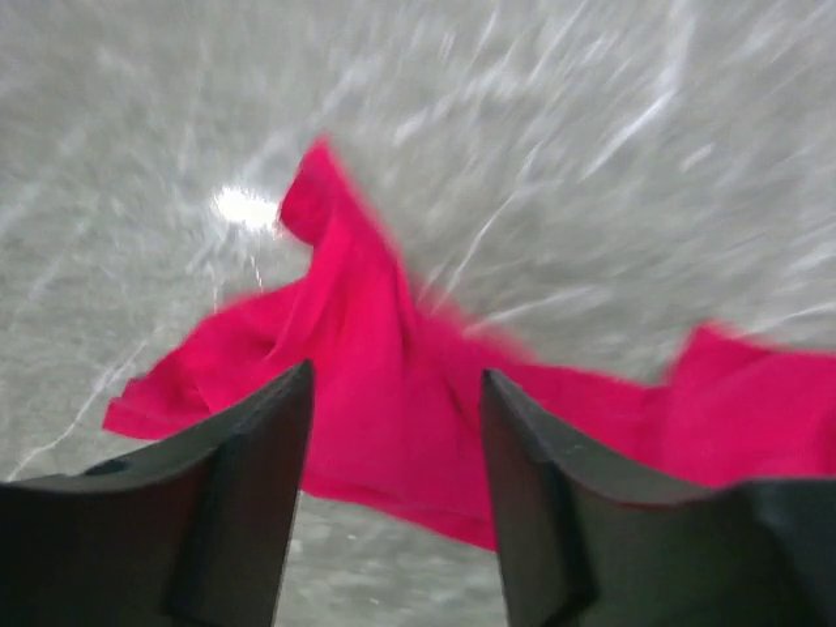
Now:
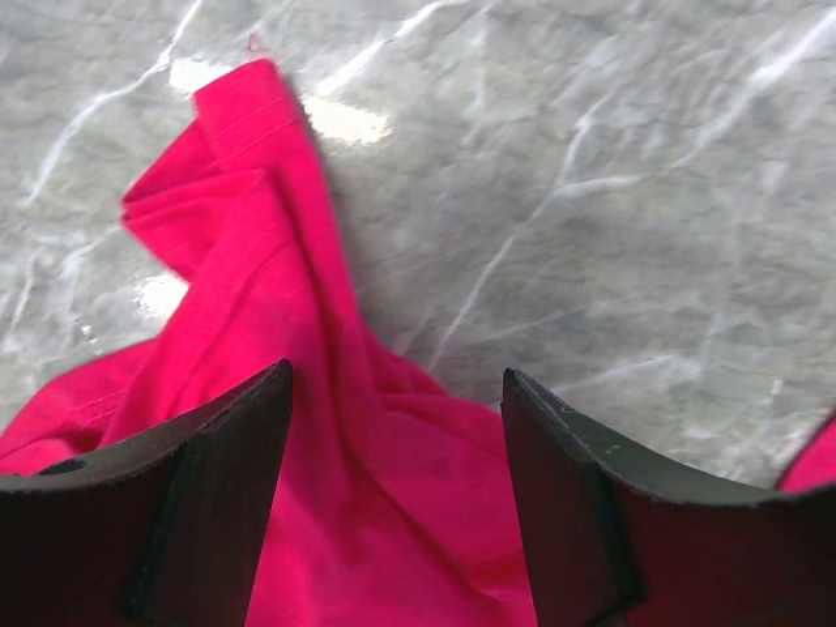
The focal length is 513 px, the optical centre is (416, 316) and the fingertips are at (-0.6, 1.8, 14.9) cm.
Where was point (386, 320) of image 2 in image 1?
[426, 259]
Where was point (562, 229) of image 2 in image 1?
[521, 211]
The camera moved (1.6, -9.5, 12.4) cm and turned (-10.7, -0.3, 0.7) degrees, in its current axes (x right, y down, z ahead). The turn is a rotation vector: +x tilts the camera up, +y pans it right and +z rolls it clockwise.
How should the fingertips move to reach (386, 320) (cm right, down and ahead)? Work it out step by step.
In image 1: (426, 259)
Lens distortion: small
Corrected for the turn = (426, 259) rotated by (10.7, 0.3, -0.7) degrees = (428, 159)
Shift in y = 159 - 320 = -161 px
Pixels from centre = 159 - 316 = -157 px
Depth = (focal length * move down - pixels from centre * move ahead) / shift = (513 * (-9.5) - (-157) * 12.4) / (-161) = (-4873.5 - (-1946.8)) / (-161) = -2926.7 / (-161) = 18.2 cm
Right of the camera = (x - centre x) * depth / focal length = (386 - 416) * 18.2 / 513 = -1.1 cm
Down from the camera = (y - centre y) * depth / focal length = (320 - 316) * 18.2 / 513 = 0.1 cm
Offset = (right, down, depth) - fingertips = (-1.1, 0.1, 18.2) - (-0.6, 1.8, 14.9) = (-0.5, -1.7, 3.3) cm
Between the fingers? no
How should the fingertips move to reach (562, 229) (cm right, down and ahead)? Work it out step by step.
In image 1: (521, 211)
Lens distortion: small
Corrected for the turn = (521, 211) rotated by (10.7, 0.3, -0.7) degrees = (528, 104)
Shift in y = 104 - 229 = -125 px
Pixels from centre = 104 - 316 = -212 px
Depth = (focal length * move down - pixels from centre * move ahead) / shift = (513 * (-9.5) - (-212) * 12.4) / (-125) = (-4873.5 - (-2628.8)) / (-125) = -2244.7 / (-125) = 18.0 cm
Right of the camera = (x - centre x) * depth / focal length = (562 - 416) * 18.0 / 513 = 5.1 cm
Down from the camera = (y - centre y) * depth / focal length = (229 - 316) * 18.0 / 513 = -3.1 cm
Offset = (right, down, depth) - fingertips = (5.1, -3.1, 18.0) - (-0.6, 1.8, 14.9) = (5.7, -4.9, 3.1) cm
Between the fingers? no
